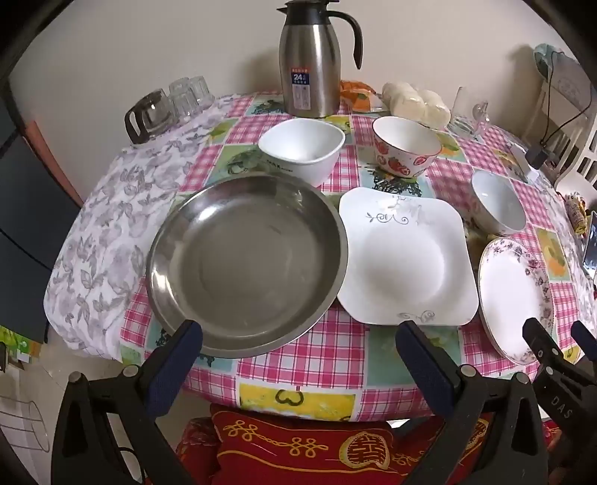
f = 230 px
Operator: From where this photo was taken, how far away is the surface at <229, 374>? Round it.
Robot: 0.20 m.
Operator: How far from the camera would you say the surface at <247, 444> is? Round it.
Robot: 0.16 m.
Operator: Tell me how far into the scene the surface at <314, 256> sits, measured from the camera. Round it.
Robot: 0.26 m.
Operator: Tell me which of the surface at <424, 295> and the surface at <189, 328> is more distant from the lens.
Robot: The surface at <424, 295>.
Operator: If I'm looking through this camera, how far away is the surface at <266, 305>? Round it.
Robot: 0.24 m.
